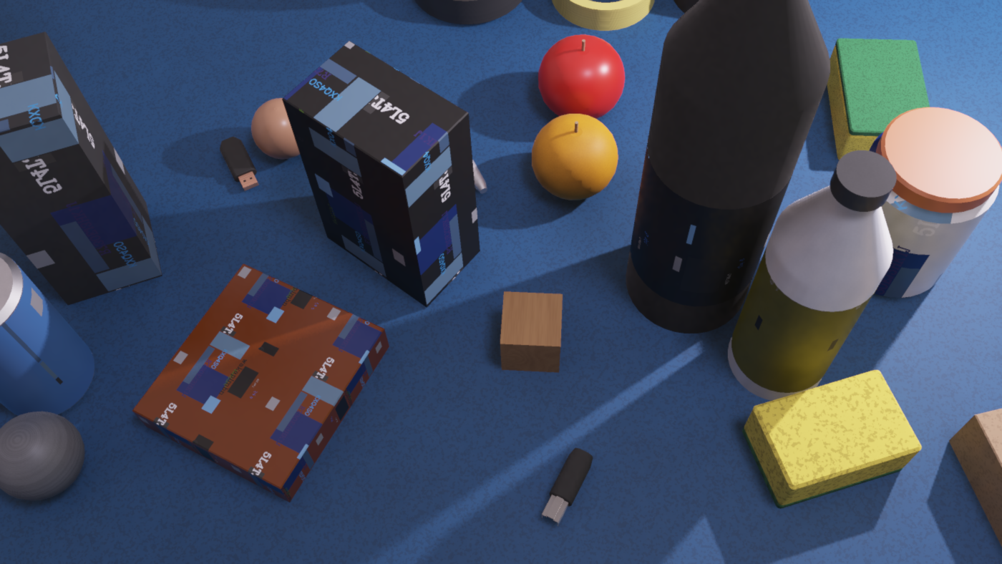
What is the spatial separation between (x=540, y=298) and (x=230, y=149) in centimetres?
29.3

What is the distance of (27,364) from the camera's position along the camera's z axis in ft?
2.019

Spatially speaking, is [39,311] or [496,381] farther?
[496,381]

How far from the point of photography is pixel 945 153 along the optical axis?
62.0 cm

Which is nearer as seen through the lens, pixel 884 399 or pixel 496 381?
pixel 884 399

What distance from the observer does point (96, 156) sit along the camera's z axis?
63.6cm

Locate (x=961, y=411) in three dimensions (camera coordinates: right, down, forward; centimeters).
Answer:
(31.2, 8.8, 66.0)

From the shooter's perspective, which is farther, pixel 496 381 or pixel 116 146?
pixel 116 146

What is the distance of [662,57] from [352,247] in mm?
297

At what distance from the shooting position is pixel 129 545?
628 mm

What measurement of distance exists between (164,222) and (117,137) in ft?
0.332

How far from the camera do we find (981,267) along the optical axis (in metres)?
0.717

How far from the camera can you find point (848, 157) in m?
0.505

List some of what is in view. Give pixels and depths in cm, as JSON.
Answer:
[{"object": "jar", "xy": [934, 192], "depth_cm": 60.5}, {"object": "box", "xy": [264, 381], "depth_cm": 65.3}]

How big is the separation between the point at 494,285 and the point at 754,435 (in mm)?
213

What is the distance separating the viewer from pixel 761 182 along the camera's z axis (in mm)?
543

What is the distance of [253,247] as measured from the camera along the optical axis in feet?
2.435

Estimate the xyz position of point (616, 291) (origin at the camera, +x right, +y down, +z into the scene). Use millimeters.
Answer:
(85, 7, 714)
